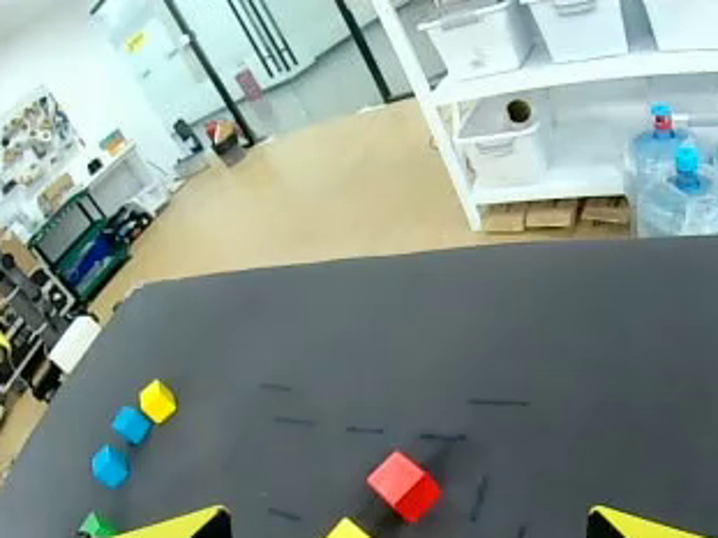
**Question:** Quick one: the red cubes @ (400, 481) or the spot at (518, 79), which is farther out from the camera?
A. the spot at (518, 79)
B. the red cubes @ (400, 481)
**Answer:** A

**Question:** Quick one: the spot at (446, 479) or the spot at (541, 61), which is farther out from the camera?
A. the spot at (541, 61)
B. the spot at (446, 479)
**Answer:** A

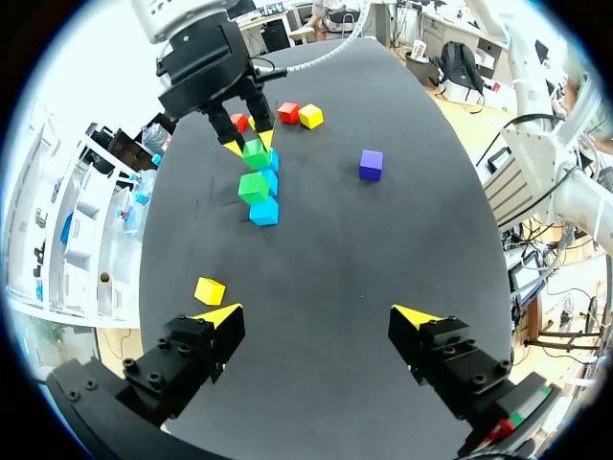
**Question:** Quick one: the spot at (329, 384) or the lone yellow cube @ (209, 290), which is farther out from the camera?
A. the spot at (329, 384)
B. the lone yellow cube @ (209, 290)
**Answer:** B

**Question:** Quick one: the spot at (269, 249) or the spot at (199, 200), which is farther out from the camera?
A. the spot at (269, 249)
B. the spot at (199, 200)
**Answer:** B

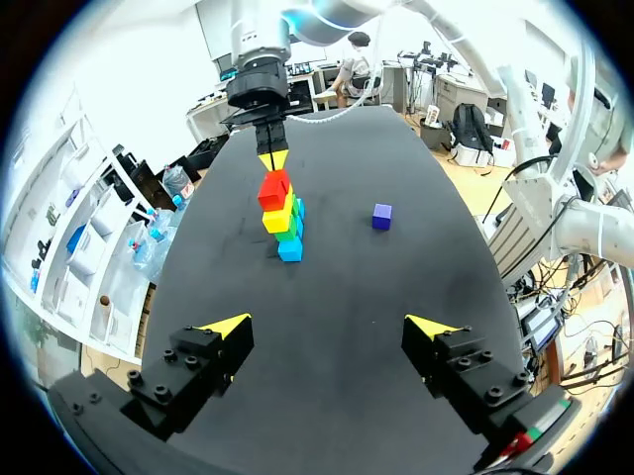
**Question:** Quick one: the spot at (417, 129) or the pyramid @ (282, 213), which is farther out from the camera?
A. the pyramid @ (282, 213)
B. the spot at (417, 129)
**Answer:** B

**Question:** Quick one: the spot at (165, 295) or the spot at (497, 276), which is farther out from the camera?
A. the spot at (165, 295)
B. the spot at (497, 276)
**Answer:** A

